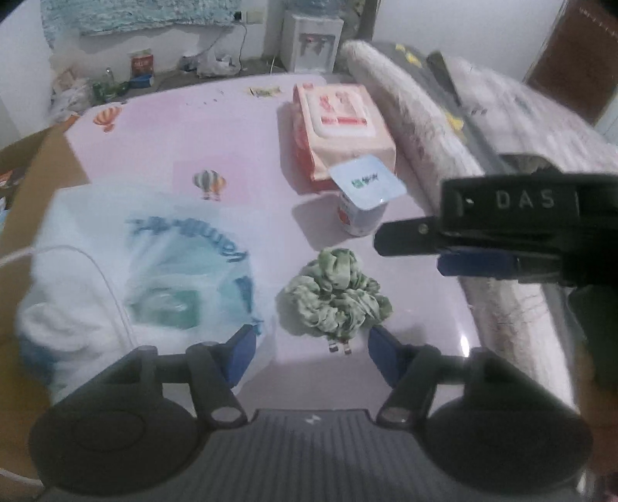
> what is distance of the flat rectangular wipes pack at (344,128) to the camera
12.4 in.
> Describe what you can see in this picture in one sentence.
My black gripper is over a pale pink surface with a balloon pattern, where a green scrunchie, a small cup with a foil-like lid, a pink pack and a pale plastic bag are lying.
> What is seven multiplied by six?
Seven multiplied by six is forty-two.
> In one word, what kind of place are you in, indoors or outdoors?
Indoors
